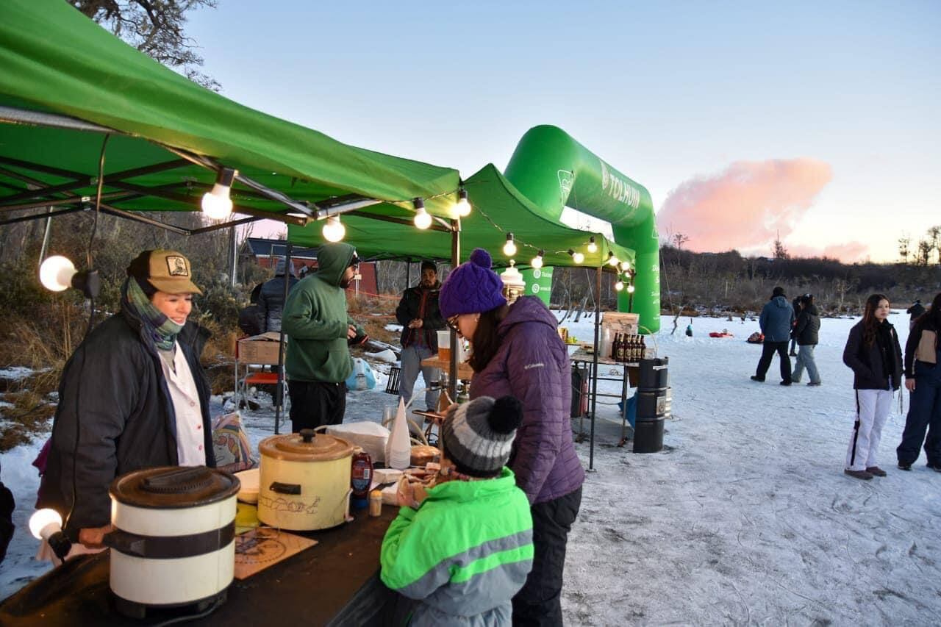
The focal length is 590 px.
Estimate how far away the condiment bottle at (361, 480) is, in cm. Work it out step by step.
Edge pixels: (362, 450), (359, 510)
Actual size: about 22.2 cm
Apparent size = sqrt((362 - 359)^2 + (510 - 450)^2) = 60 px
Distance from the camera = focal length * actual size / apparent size = 590 * 22.2 / 60 = 218.3 cm
